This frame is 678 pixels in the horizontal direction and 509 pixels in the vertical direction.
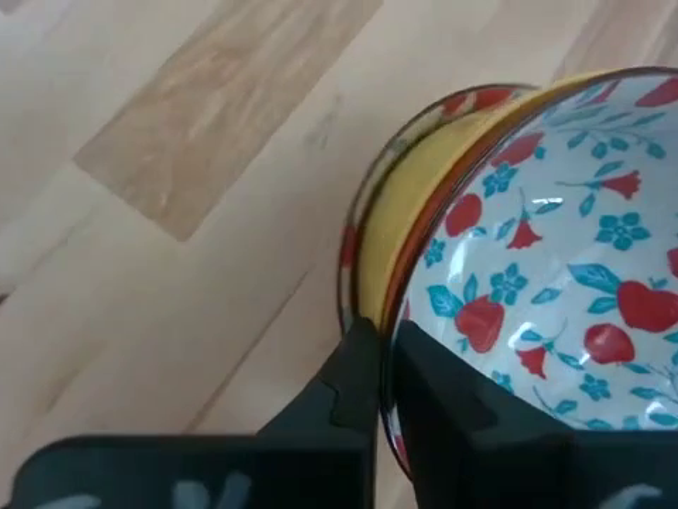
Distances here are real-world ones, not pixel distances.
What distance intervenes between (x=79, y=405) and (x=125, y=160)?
84 millimetres

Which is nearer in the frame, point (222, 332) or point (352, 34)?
point (222, 332)

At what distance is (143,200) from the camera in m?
0.16

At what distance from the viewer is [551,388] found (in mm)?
141

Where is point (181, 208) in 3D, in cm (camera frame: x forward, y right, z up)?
(16.6, -5.7, 1.7)

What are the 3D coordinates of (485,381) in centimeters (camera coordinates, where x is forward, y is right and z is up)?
(7.4, 2.4, -2.0)

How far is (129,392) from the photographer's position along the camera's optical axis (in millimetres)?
157

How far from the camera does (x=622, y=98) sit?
112 mm

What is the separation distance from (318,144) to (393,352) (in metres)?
0.12

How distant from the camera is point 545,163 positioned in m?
0.14

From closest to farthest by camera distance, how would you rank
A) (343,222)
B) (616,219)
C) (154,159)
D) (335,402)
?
(335,402), (616,219), (154,159), (343,222)

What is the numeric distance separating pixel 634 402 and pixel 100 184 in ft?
0.60

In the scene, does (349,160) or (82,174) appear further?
(349,160)

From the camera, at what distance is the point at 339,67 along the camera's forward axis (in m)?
0.19

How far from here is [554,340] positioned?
0.483ft

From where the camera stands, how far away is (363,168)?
19.4cm

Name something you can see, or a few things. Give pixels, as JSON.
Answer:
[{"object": "top floral bowl", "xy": [413, 314]}]
